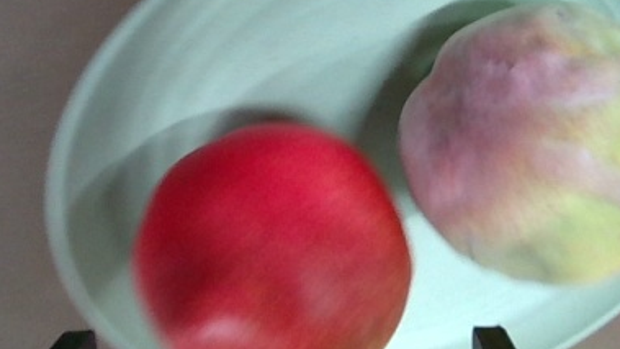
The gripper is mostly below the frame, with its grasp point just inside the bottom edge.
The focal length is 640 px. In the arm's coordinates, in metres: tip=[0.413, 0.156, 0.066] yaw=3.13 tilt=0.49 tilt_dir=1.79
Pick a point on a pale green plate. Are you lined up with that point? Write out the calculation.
Pale green plate: pixel (292, 25)
Going straight down, the gripper lands at: (286, 339)
Offset right in the picture: about 0.009 m
Offset up in the picture: about 0.058 m
Picture right, in the arm's axes = (cos(yaw), sin(yaw)) = (cos(3.13), sin(3.13)) = (-1.000, 0.012)
Picture up, in the arm's axes = (-sin(yaw), cos(yaw)) = (-0.012, -1.000)
Move = offset right * picture right + offset up * picture up = 0.009 * (-1.000, 0.012) + 0.058 * (-0.012, -1.000) = (-0.010, -0.058) m
Goal = tip + move = (0.413, 0.156) + (-0.010, -0.058) = (0.403, 0.098) m
Distance to move = sqrt((-0.010)^2 + (-0.058)^2) = 0.059 m
Lined up (within 0.02 m)? 0.059 >= 0.02, so no
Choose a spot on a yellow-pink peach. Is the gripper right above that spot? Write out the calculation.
Yellow-pink peach: pixel (550, 143)
Going straight down, the gripper lands at: (286, 339)
Offset right in the picture: about 0.064 m
Offset up in the picture: about 0.052 m
Picture right, in the arm's axes = (cos(yaw), sin(yaw)) = (cos(3.13), sin(3.13)) = (-1.000, 0.012)
Picture up, in the arm's axes = (-sin(yaw), cos(yaw)) = (-0.012, -1.000)
Move = offset right * picture right + offset up * picture up = 0.064 * (-1.000, 0.012) + 0.052 * (-0.012, -1.000) = (-0.065, -0.051) m
Goal = tip + move = (0.413, 0.156) + (-0.065, -0.051) = (0.348, 0.105) m
Distance to move = sqrt((-0.065)^2 + (-0.051)^2) = 0.083 m
Lined up (within 0.02 m)? 0.083 >= 0.02, so no
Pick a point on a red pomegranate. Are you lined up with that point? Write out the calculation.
Red pomegranate: pixel (272, 262)
Going straight down, the gripper lands at: (286, 339)
Offset right in the picture: about -0.002 m
Offset up in the picture: about 0.028 m
Picture right, in the arm's axes = (cos(yaw), sin(yaw)) = (cos(3.13), sin(3.13)) = (-1.000, 0.012)
Picture up, in the arm's axes = (-sin(yaw), cos(yaw)) = (-0.012, -1.000)
Move = offset right * picture right + offset up * picture up = -0.002 * (-1.000, 0.012) + 0.028 * (-0.012, -1.000) = (0.002, -0.028) m
Goal = tip + move = (0.413, 0.156) + (0.002, -0.028) = (0.415, 0.128) m
Distance to move = sqrt(0.002^2 + (-0.028)^2) = 0.028 m
Lined up (within 0.02 m)? 0.028 >= 0.02, so no
